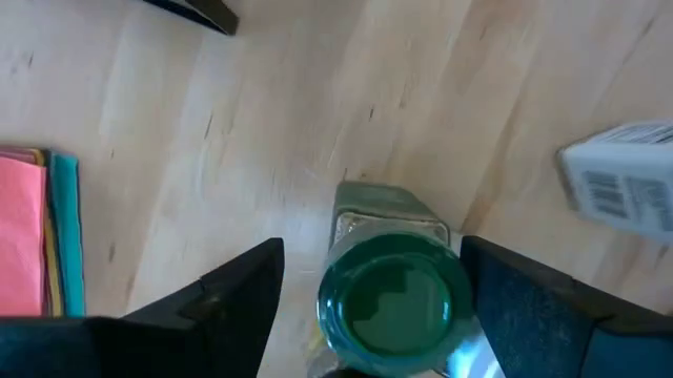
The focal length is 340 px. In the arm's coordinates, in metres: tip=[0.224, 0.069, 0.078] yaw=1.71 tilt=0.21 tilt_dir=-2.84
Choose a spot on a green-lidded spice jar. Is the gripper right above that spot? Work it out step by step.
Green-lidded spice jar: pixel (393, 294)
Spot straight below the gripper: (370, 251)
Gap right in the picture ≈ 0.006 m
Gap up in the picture ≈ -0.006 m
Picture right, in the arm's axes = (cos(yaw), sin(yaw)) = (cos(1.71), sin(1.71)) = (-0.139, 0.990)
Picture up, in the arm's axes = (-sin(yaw), cos(yaw)) = (-0.990, -0.139)
Move = gap right * picture right + gap up * picture up = 0.006 * (-0.139, 0.990) + (-0.006) * (-0.990, -0.139) = (0.005, 0.007) m
Target = tip + move = (0.224, 0.069) + (0.005, 0.007) = (0.229, 0.076) m
Length of the move = sqrt(0.005^2 + 0.007^2) = 0.009 m
Lined up (within 0.02 m)? 0.009 < 0.02, so yes
